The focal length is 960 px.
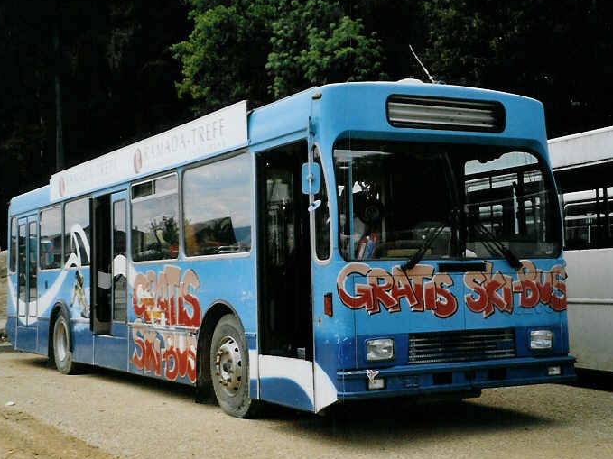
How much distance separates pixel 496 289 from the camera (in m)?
8.33

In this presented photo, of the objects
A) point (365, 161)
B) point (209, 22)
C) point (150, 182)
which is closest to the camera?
point (365, 161)

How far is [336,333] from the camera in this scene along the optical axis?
7.70 m

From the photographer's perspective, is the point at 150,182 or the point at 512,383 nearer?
the point at 512,383

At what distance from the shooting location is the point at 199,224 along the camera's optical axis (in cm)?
1035

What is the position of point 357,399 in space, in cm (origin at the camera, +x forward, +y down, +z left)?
(761, 135, -41)

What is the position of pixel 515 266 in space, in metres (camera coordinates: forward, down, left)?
(8.45, 0.32, -1.83)

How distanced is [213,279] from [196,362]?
972 mm

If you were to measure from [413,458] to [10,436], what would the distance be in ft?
12.4

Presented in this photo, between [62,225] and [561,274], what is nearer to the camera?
[561,274]

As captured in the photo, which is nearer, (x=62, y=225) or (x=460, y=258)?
(x=460, y=258)

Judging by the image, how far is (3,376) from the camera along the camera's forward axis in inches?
564

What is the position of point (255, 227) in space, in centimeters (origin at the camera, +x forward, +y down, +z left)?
(908, -2, 48)

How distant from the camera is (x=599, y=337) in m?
10.8

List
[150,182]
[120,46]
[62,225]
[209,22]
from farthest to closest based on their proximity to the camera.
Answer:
[120,46] > [209,22] > [62,225] > [150,182]

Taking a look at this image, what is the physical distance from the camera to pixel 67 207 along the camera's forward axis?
14.9m

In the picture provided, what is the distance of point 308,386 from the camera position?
8.12m

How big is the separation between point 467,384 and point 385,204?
5.39ft

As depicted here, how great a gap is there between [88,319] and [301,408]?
627 centimetres

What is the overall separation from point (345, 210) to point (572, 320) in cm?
446

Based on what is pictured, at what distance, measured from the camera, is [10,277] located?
1773 centimetres

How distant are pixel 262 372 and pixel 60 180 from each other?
24.9 ft

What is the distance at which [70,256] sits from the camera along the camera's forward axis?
47.8 feet
